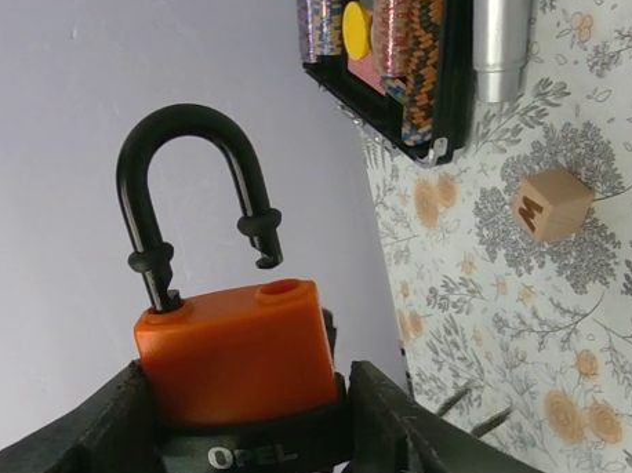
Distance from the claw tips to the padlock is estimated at 23mm.
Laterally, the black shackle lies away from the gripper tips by 16mm left.
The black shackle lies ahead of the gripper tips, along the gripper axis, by 27mm.
